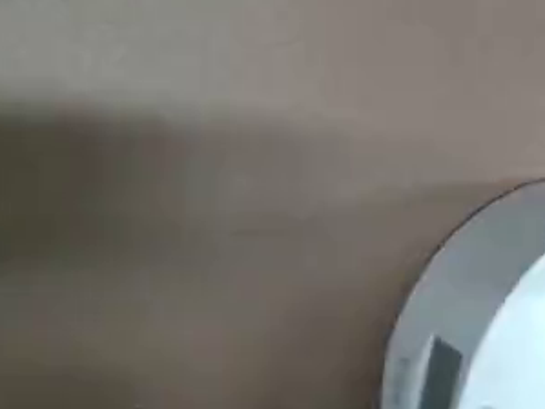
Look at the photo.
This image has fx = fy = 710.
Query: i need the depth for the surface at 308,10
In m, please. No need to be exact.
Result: 0.16 meters
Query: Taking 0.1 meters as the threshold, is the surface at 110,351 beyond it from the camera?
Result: yes
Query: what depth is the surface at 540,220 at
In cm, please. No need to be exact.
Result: 16 centimeters
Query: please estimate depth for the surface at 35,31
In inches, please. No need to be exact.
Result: 6 inches
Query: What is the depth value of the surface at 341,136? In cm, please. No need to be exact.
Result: 17 centimeters
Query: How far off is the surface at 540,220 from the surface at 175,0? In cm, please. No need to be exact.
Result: 10 centimeters
